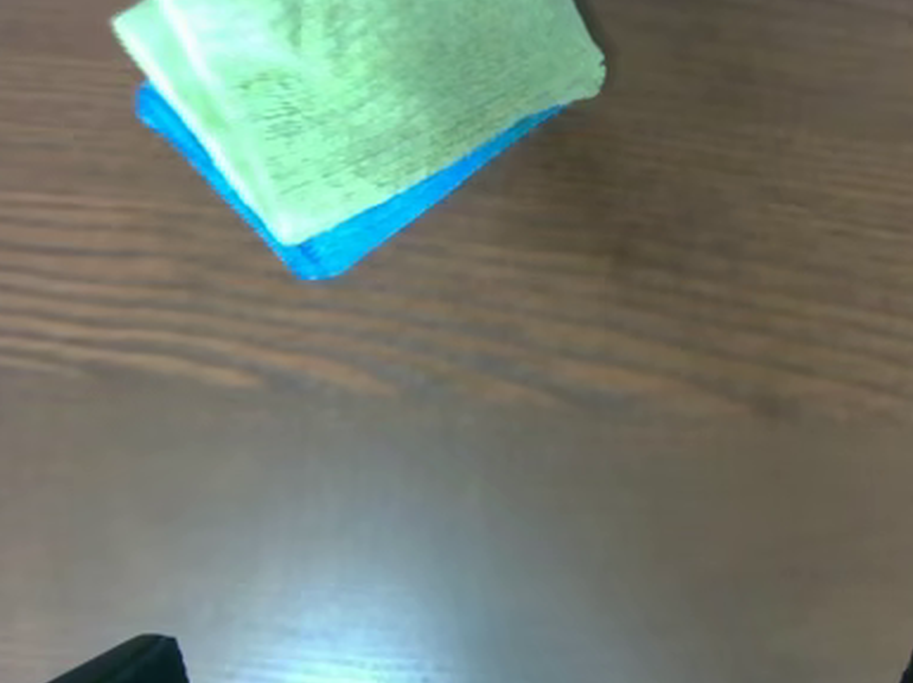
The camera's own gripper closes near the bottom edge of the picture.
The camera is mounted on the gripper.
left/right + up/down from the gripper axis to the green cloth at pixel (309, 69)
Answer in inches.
Left: 3.2 inches, then up: 2.3 inches
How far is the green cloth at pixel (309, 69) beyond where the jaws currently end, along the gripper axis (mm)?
234 millimeters
